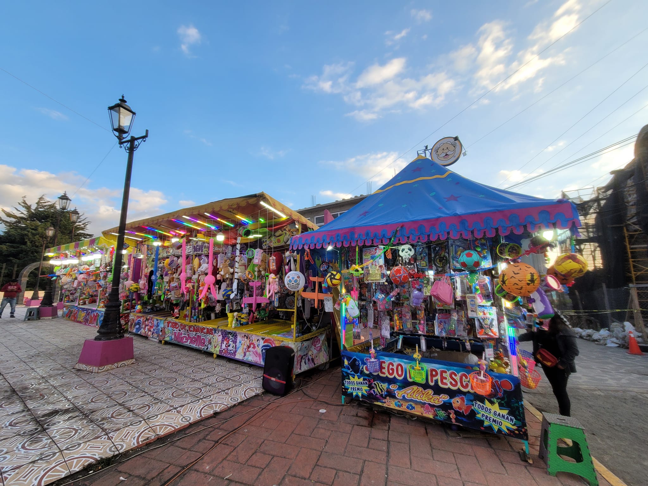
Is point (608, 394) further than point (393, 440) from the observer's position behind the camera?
Yes

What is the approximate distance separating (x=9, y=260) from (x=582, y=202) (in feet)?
144

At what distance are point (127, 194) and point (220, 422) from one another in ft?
16.8

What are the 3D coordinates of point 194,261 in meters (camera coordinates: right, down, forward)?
(-3.59, 0.51, 6.57)

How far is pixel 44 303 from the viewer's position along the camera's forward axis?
1167 centimetres

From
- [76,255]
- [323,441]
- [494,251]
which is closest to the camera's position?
[323,441]

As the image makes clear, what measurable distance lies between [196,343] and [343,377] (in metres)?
4.29

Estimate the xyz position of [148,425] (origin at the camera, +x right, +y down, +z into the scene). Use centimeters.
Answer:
(-219, 229, 296)

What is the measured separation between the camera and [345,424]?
316cm

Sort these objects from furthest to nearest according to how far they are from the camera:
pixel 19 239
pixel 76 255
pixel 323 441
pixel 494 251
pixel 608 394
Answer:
pixel 19 239 > pixel 76 255 > pixel 608 394 > pixel 494 251 > pixel 323 441

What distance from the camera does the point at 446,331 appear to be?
11.3ft

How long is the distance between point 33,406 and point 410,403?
533cm

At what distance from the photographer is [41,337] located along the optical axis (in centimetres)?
763

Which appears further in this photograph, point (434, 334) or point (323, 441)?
point (434, 334)

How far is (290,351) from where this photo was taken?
4.09 m

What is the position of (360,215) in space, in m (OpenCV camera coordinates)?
(0.66, -0.48, 4.20)

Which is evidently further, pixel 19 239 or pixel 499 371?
pixel 19 239

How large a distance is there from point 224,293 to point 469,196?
5756mm

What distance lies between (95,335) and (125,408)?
22.7 ft

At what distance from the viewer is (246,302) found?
5.60 meters

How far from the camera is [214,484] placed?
85.2 inches

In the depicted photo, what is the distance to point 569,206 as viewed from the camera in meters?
2.66

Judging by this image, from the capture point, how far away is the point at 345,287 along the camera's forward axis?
4066mm
